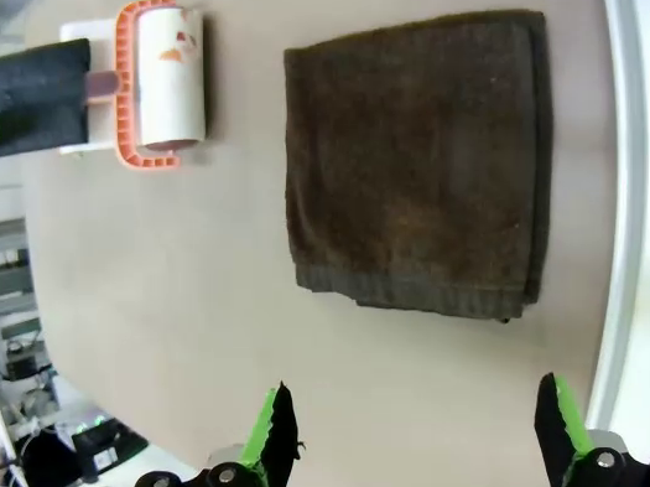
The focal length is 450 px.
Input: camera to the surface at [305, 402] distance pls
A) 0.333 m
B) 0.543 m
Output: A)
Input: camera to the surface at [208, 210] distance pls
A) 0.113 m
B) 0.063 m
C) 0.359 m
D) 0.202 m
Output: C)
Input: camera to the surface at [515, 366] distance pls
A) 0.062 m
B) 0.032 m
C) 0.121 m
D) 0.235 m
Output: D)
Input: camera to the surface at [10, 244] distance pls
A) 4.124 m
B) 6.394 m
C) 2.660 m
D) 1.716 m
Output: D)
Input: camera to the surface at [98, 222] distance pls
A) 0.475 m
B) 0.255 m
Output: A)
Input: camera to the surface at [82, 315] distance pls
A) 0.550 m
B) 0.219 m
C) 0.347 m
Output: A)
